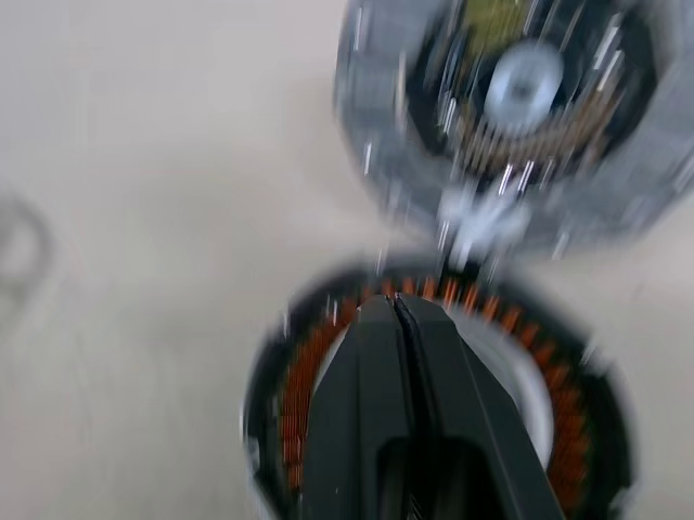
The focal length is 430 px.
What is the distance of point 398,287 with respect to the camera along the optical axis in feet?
0.417

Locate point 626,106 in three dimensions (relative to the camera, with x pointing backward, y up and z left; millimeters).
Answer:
(-97, 35, -65)

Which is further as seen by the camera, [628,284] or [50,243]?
[50,243]

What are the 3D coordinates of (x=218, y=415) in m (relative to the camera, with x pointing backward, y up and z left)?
(-0.131, -0.048, 0.038)

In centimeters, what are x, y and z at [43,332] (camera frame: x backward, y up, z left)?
(-15.0, -2.5, 10.6)

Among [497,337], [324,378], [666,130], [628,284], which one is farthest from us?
[628,284]

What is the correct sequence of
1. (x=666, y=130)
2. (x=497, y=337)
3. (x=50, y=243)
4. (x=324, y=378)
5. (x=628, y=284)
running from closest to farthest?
(x=324, y=378)
(x=666, y=130)
(x=497, y=337)
(x=628, y=284)
(x=50, y=243)

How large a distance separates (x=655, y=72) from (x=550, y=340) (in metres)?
0.068

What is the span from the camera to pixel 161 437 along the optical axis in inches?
5.04

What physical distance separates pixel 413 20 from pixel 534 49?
0.094ft

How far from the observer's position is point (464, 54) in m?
0.102

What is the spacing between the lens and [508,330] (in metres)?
0.117

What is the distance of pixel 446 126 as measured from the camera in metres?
0.112

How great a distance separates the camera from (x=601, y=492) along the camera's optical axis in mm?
93

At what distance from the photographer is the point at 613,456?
0.096m

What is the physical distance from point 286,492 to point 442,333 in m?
0.055

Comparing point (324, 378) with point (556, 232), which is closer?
point (324, 378)

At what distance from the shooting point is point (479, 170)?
11.5cm

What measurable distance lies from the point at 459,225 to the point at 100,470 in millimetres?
126

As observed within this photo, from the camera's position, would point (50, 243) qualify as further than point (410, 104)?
Yes

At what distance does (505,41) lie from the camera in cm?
9.8

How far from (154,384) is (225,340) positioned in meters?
0.026
